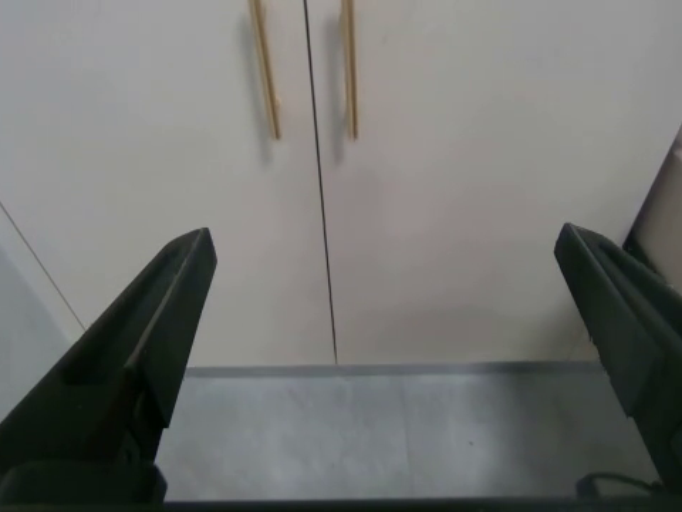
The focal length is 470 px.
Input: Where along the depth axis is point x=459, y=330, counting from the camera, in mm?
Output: 739 mm
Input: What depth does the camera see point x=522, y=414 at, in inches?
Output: 32.8 in
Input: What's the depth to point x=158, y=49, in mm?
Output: 448 mm
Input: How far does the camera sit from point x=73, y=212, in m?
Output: 0.585 m
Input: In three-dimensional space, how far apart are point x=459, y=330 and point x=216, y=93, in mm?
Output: 499 mm
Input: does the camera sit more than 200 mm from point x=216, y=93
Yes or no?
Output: yes
